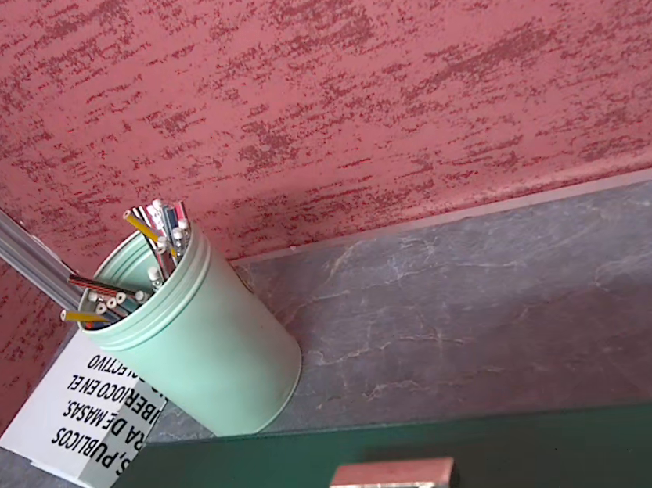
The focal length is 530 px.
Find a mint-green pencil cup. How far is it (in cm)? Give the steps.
Pixel: (206, 343)
Opposite edges: (107, 258), (290, 396)
Size in pixels = √((290 - 107)² + (396 - 258)²) = 229 px
Real size ≈ 18.4 cm
Depth = focal length × real size / size in pixels = 530 × 18.4 / 229 = 42.6 cm
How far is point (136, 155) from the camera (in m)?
0.578
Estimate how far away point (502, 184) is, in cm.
50.5
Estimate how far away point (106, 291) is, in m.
0.412
